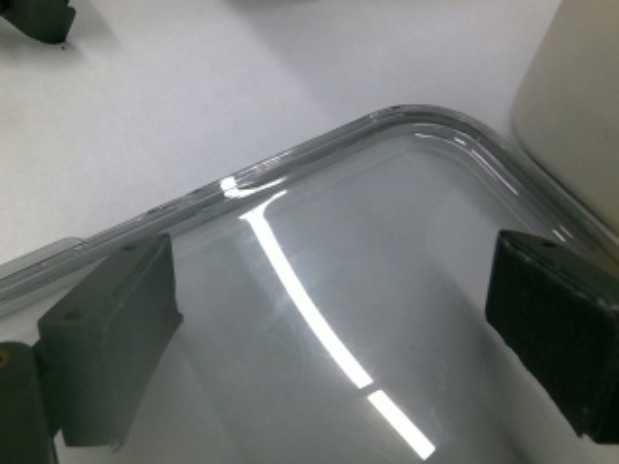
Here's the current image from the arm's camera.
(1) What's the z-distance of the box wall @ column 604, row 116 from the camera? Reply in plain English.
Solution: Seen from the camera, the box wall @ column 604, row 116 lies at a depth of 10.5 centimetres.
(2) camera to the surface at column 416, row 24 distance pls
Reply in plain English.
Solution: The depth at the surface at column 416, row 24 is 16.8 centimetres.
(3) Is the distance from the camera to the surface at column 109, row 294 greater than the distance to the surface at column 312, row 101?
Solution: No.
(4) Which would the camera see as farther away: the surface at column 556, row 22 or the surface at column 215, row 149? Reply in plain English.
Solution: Between the surface at column 215, row 149 and the surface at column 556, row 22, the one that lies farther from the camera is the surface at column 215, row 149.
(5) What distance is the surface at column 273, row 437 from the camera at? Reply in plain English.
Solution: The range from the camera to the surface at column 273, row 437 is 9.3 centimetres.
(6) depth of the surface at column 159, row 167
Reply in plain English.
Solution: From the lens, the surface at column 159, row 167 is about 13.0 centimetres away.
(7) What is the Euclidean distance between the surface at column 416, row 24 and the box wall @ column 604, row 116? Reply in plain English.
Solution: In the real scene, the surface at column 416, row 24 and the box wall @ column 604, row 116 are separated by 8.9 centimetres, point to point.
